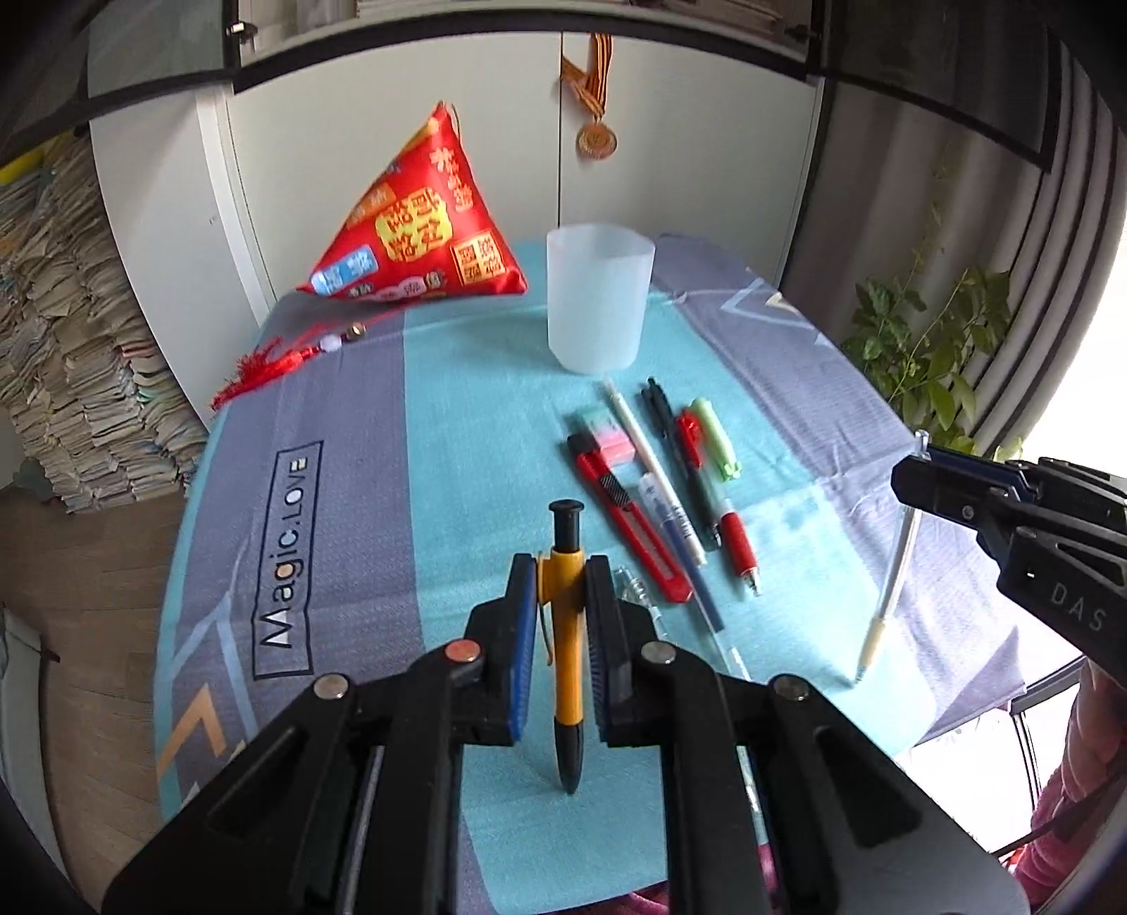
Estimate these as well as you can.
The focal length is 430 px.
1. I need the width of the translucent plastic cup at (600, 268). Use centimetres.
Probably around 7.0 cm.
